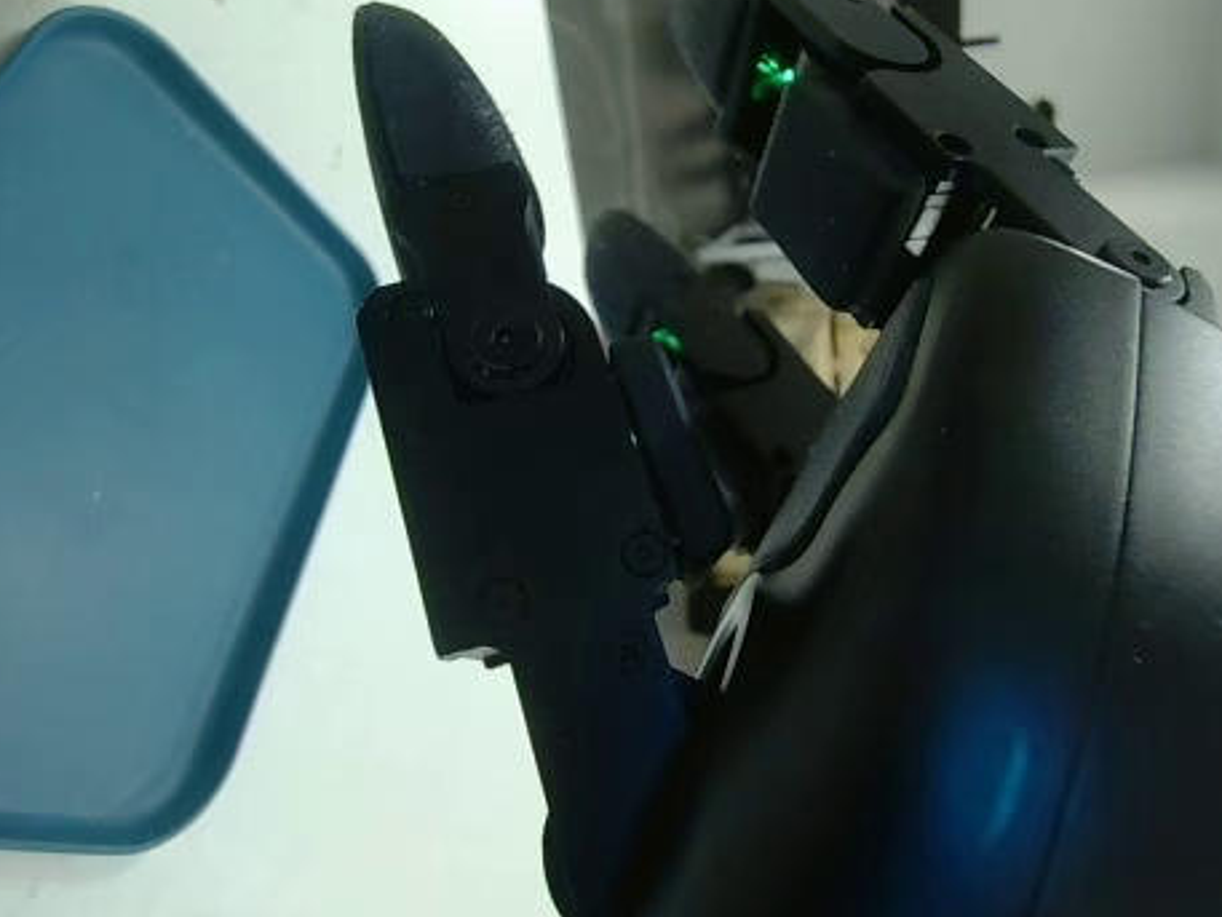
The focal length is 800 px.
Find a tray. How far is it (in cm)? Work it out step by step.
Pixel: (84, 455)
Edges: (133, 22), (133, 851)
Size in the image = 851 - 22 = 829 px
Real size ≈ 26.2 cm
Depth = focal length * real size / size in the image = 800 * 26.2 / 829 = 25.3 cm
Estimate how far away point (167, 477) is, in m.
0.27
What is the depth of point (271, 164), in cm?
30.0
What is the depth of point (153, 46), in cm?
25.4
